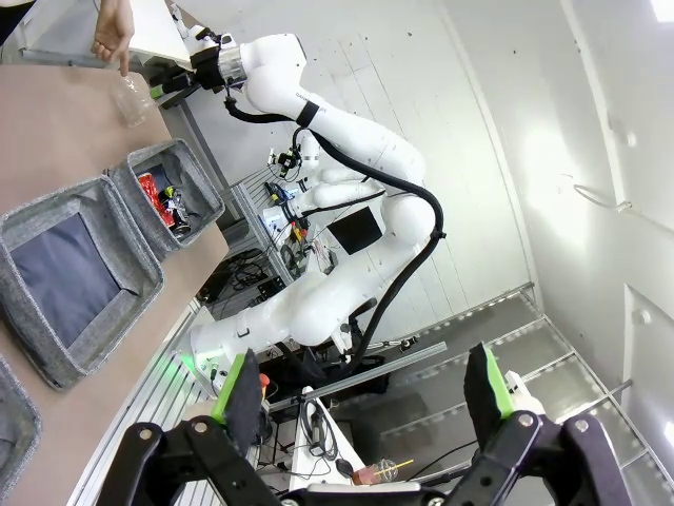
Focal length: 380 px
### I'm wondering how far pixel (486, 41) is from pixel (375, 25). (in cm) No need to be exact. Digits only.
100

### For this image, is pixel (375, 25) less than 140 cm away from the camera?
no

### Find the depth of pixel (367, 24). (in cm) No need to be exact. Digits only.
300

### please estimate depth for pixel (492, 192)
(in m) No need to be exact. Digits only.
3.56

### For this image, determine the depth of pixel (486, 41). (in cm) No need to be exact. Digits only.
273

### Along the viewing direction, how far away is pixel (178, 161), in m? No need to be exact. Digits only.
0.87

